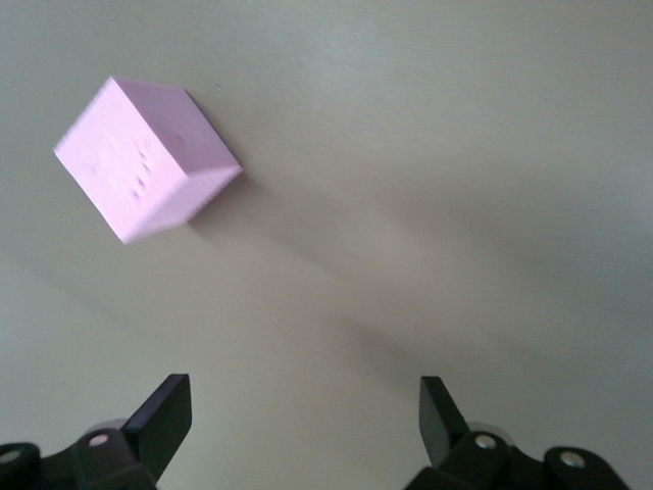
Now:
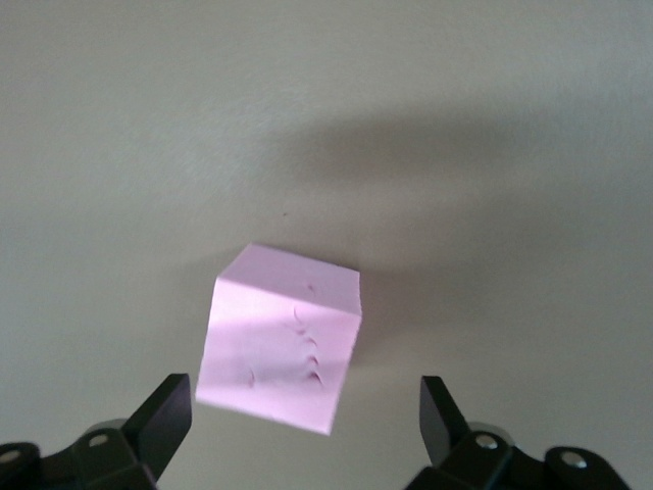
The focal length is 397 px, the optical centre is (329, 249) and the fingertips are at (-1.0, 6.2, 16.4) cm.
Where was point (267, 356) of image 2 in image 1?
[114, 157]
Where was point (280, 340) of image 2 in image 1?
[128, 152]
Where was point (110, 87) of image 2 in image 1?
out of view
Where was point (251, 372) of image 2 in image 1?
[98, 161]
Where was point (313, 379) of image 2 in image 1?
[134, 197]
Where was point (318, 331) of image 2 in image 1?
[155, 165]
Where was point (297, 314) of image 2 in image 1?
[146, 142]
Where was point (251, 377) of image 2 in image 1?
[96, 164]
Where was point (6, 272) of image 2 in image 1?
out of view
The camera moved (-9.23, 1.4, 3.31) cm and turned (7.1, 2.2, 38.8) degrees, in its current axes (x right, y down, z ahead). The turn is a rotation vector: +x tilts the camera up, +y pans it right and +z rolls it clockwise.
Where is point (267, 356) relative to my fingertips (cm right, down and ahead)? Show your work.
Same point in image 1: (114, 157)
Lens distortion: small
Corrected for the turn = (114, 157) rotated by (-7.1, -2.2, -38.8) degrees = (100, 365)
Parallax in x = 100 - 267 = -167 px
Pixels from centre = 100 - 329 = -229 px
Depth = (focal length · move right - pixels from centre · move ahead) / parallax = (397 · (-9.23) - (-229) · 3.31) / (-167) = (-3664.31 - (-757.99)) / (-167) = -2906.32 / (-167) = 17.4 cm
Right of the camera = (x - centre x) · depth / focal length = (267 - 329) · 17.4 / 397 = -2.7 cm
Down from the camera = (y - centre y) · depth / focal length = (356 - 249) · 17.4 / 397 = 4.7 cm
From the fingertips = (right, down, depth) - fingertips = (-2.7, 4.7, 17.4) - (-1.0, 6.2, 16.4) = (-1.7, -1.5, 1.0) cm
Between the fingers? maybe
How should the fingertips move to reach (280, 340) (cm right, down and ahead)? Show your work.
Same point in image 1: (128, 152)
Lens distortion: small
Corrected for the turn = (128, 152) rotated by (-7.1, -2.2, -38.8) degrees = (109, 352)
Parallax in x = 109 - 280 = -171 px
Pixels from centre = 109 - 329 = -220 px
Depth = (focal length · move right - pixels from centre · move ahead) / parallax = (397 · (-9.23) - (-220) · 3.31) / (-171) = (-3664.31 - (-728.2)) / (-171) = -2936.11 / (-171) = 17.2 cm
Right of the camera = (x - centre x) · depth / focal length = (280 - 329) · 17.2 / 397 = -2.1 cm
Down from the camera = (y - centre y) · depth / focal length = (340 - 249) · 17.2 / 397 = 3.9 cm
From the fingertips = (right, down, depth) - fingertips = (-2.1, 3.9, 17.2) - (-1.0, 6.2, 16.4) = (-1.1, -2.3, 0.8) cm
Between the fingers? no
